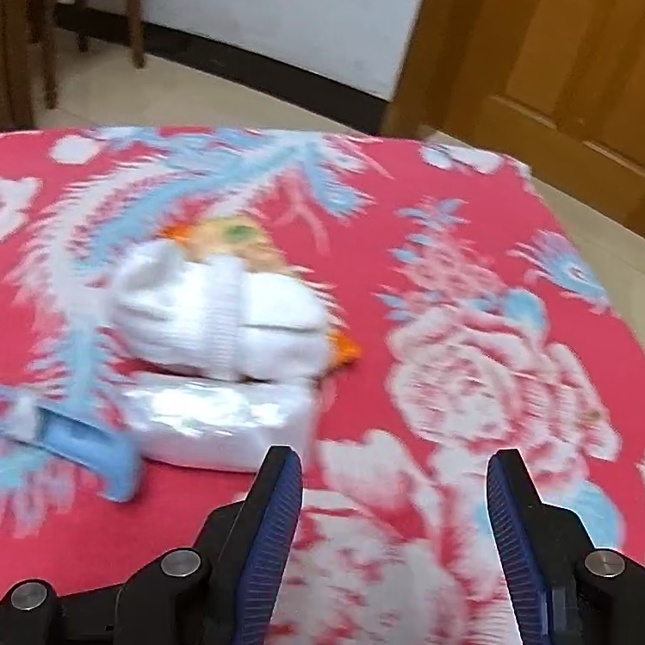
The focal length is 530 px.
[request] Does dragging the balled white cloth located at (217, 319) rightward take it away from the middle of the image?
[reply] no
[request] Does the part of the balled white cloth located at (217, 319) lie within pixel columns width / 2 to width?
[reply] no
